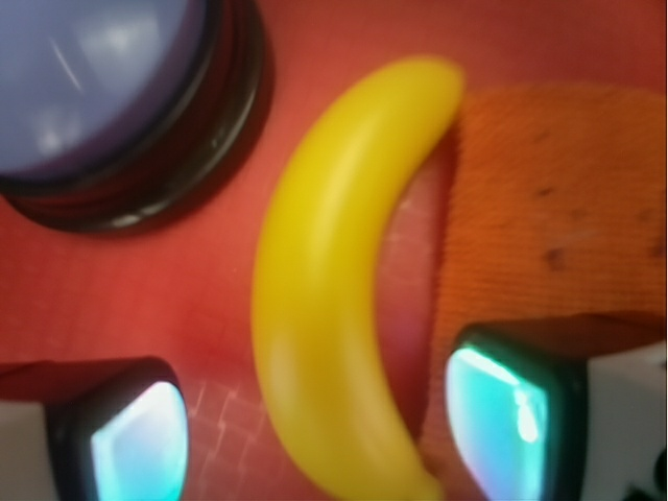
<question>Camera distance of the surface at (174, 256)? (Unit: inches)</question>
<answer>3.8 in from the camera.</answer>
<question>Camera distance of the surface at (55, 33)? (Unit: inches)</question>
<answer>2.7 in from the camera.</answer>
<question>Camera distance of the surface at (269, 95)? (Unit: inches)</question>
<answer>3.9 in from the camera.</answer>
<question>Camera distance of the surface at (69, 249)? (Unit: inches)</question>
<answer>3.9 in from the camera.</answer>
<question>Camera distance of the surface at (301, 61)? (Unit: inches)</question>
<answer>3.9 in from the camera.</answer>
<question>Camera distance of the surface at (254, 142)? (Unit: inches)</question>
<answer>3.8 in from the camera.</answer>
